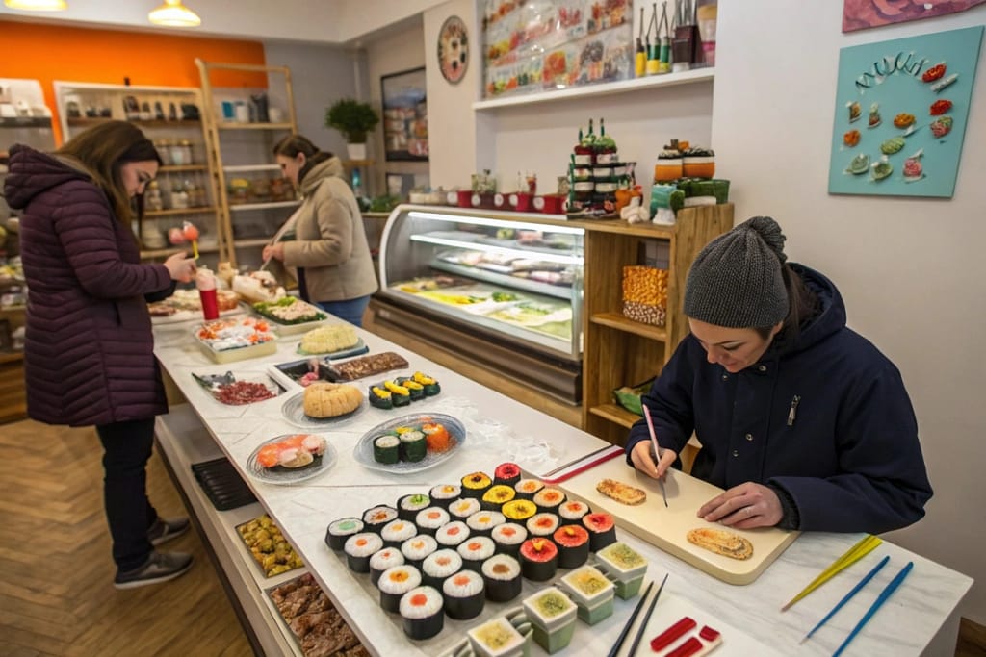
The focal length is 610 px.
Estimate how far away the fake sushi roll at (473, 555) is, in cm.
129.7
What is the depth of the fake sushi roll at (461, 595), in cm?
119.6
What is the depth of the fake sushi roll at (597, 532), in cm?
136.5
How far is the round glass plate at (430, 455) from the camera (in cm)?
190.0
